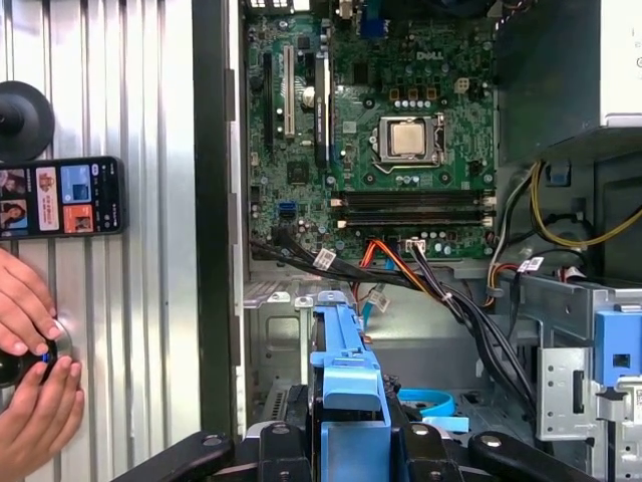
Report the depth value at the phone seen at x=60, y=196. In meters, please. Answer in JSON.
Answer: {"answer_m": 0.400}
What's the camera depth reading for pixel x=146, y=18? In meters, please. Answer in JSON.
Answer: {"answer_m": 0.409}
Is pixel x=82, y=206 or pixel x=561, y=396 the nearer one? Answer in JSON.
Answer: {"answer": "pixel x=561, y=396"}
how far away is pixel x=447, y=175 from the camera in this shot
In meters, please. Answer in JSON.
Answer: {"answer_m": 0.394}
